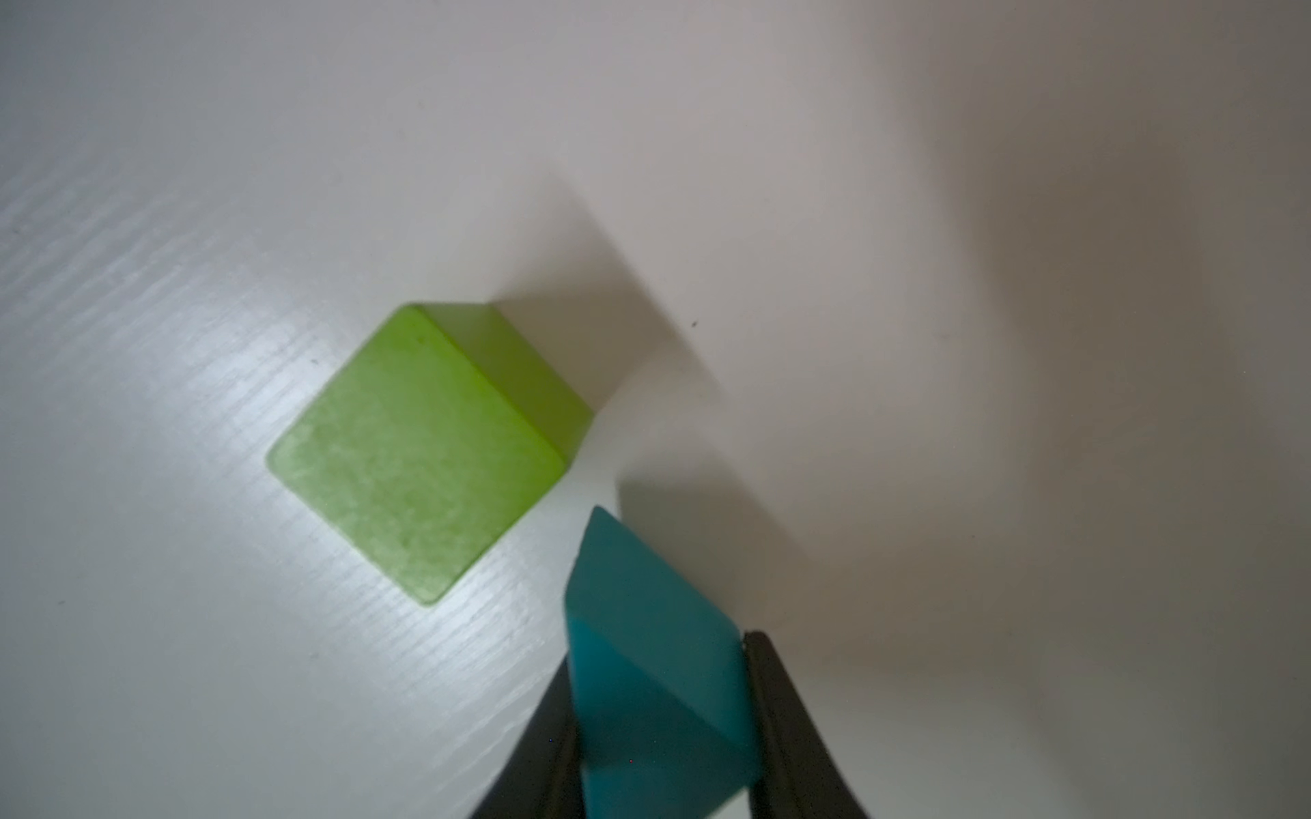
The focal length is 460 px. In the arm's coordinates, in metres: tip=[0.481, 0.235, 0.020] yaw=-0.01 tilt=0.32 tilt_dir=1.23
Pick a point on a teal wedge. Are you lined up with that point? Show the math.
Teal wedge: pixel (653, 639)
Where the gripper would land: (662, 666)
Error right in the image ≈ -0.003 m
Error up in the image ≈ 0.020 m
Image right, in the arm's axes = (cos(yaw), sin(yaw)) = (cos(-0.01), sin(-0.01)) = (1.000, -0.010)
Image up, in the arm's axes = (-sin(yaw), cos(yaw)) = (0.010, 1.000)
Move = error right × image right + error up × image up = -0.003 × (1.000, -0.010) + 0.020 × (0.010, 1.000) = (-0.003, 0.020) m
Goal = tip + move = (0.481, 0.235) + (-0.003, 0.020) = (0.478, 0.255) m
Distance to move = √((-0.003)² + 0.020²) = 0.02022 m
Lined up (within 0.02 m)? 0.02022 ≥ 0.02, so no
